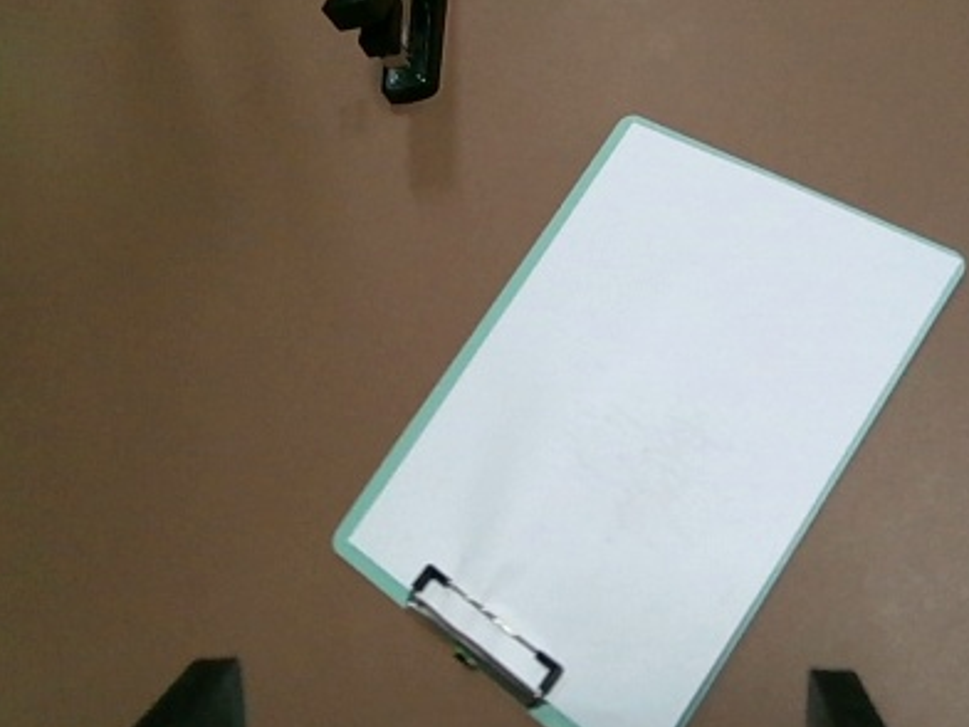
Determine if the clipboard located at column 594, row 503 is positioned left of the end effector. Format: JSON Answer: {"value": false}
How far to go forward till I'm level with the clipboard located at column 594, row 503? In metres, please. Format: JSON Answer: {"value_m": 0.328}
